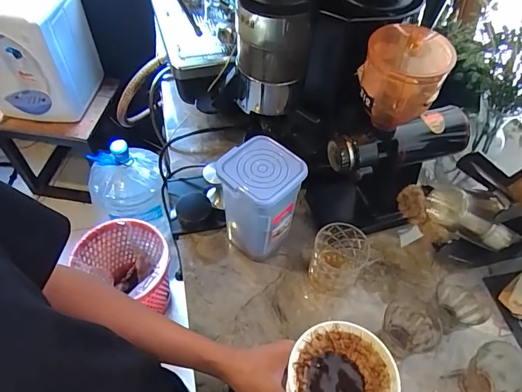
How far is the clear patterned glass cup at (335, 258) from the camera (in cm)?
65.3
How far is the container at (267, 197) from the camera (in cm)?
64.8
